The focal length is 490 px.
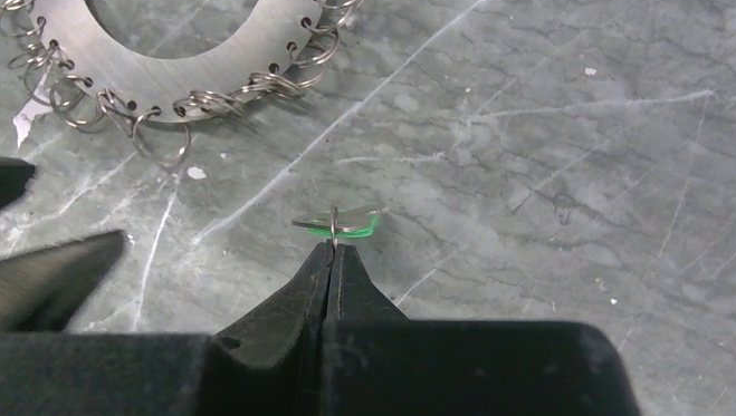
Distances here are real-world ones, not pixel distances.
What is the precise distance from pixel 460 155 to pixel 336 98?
0.057 m

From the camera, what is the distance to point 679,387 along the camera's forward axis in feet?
0.690

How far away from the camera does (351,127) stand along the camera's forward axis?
0.675 ft

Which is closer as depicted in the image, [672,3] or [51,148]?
[672,3]

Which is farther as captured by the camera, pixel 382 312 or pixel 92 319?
pixel 92 319

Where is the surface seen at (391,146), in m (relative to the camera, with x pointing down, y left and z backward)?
(-0.026, -0.010, -0.205)

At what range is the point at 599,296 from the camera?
0.680 feet

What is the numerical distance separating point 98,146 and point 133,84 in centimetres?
3.4

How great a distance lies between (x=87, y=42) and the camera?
209mm

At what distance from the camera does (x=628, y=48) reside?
0.190 meters

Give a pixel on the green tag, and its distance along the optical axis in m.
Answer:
(361,232), 0.204 m

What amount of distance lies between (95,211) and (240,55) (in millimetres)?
102

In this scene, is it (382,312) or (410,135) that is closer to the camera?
(382,312)

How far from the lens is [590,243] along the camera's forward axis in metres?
0.204

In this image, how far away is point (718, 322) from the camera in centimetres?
20.4

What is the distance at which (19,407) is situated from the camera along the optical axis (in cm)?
3.0

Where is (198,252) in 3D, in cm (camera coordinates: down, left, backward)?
(2.1, 7.9, -22.2)

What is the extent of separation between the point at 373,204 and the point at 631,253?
4.29 inches
